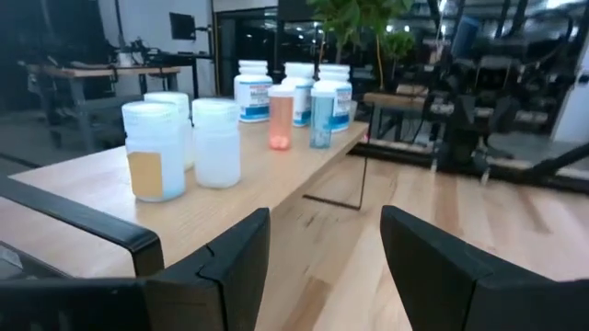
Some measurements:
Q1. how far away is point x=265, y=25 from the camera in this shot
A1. 3.6 m.

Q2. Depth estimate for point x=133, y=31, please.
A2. 3.6 m.

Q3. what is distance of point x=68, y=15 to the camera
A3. 2.9 m.

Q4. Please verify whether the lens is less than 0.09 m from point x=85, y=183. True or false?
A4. False.

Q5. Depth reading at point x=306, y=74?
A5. 0.5 m.

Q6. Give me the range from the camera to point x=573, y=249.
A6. 0.4 m.

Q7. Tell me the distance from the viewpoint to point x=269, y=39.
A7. 3.6 m.

